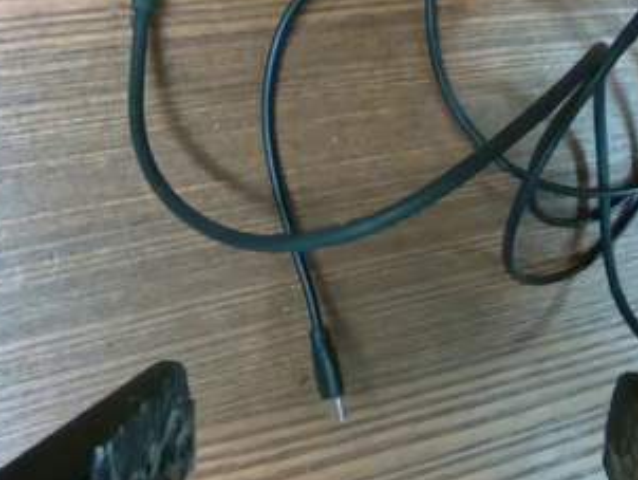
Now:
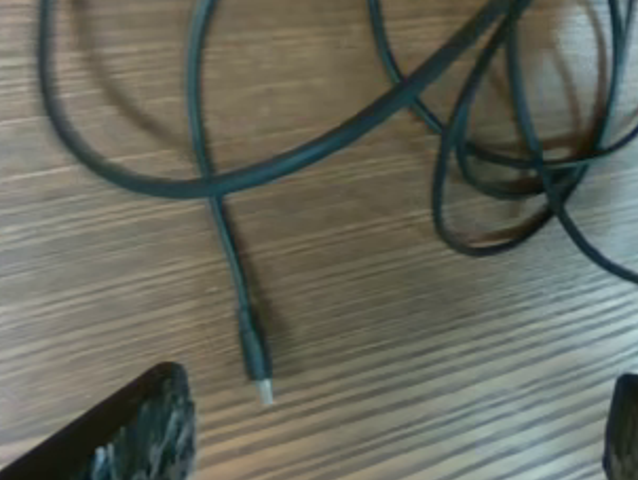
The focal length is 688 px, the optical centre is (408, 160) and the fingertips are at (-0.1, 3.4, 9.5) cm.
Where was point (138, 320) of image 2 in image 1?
[217, 338]
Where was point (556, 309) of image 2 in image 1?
[618, 334]
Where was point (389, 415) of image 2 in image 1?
[455, 435]
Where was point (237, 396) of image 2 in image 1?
[310, 412]
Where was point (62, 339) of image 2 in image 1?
[149, 355]
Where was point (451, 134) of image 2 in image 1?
[526, 186]
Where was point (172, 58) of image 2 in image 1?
[250, 91]
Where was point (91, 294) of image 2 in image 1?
[175, 313]
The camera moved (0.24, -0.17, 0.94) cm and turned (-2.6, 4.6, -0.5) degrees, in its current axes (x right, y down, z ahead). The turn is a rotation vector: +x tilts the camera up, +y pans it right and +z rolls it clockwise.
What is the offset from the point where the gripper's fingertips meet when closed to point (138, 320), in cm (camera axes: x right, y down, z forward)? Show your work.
In image 1: (217, 338)
Lens distortion: small
Corrected for the turn = (217, 338) rotated by (2.6, -4.6, 0.5) degrees = (157, 307)
Disparity in x = 157 − 138 = 19 px
Pixels from centre = 157 − 408 = -251 px
Depth = (focal length × move right − pixels from centre × move ahead) / disparity = (688 × 0.24 − (-251) × 0.94) / 19 = (165.12 − (-235.94)) / 19 = 401.06 / 19 = 21.1 cm
Right of the camera = (x − centre x) × depth / focal length = (138 − 408) × 21.1 / 688 = -8.3 cm
Down from the camera = (y − centre y) × depth / focal length = (320 − 160) × 21.1 / 688 = 4.9 cm
Offset = (right, down, depth) − fingertips = (-8.3, 4.9, 21.1) − (-0.1, 3.4, 9.5) = (-8.2, 1.5, 11.6) cm
Would closing now pinch that exact spot? no
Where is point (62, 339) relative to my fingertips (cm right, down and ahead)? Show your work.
In image 1: (149, 355)
Lens distortion: small
Corrected for the turn = (149, 355) rotated by (2.6, -4.6, 0.5) degrees = (86, 325)
Disparity in x = 86 − 62 = 24 px
Pixels from centre = 86 − 408 = -322 px
Depth = (focal length × move right − pixels from centre × move ahead) / disparity = (688 × 0.24 − (-322) × 0.94) / 24 = (165.12 − (-302.68)) / 24 = 467.8 / 24 = 19.5 cm
Right of the camera = (x − centre x) × depth / focal length = (62 − 408) × 19.5 / 688 = -9.8 cm
Down from the camera = (y − centre y) × depth / focal length = (339 − 160) × 19.5 / 688 = 5.1 cm
Offset = (right, down, depth) − fingertips = (-9.8, 5.1, 19.5) − (-0.1, 3.4, 9.5) = (-9.7, 1.7, 10.0) cm
Would closing now pinch that exact spot? no
